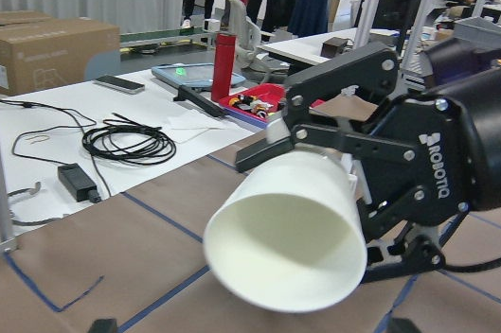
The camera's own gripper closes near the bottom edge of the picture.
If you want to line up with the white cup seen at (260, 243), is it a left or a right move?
right
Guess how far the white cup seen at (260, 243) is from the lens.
277mm
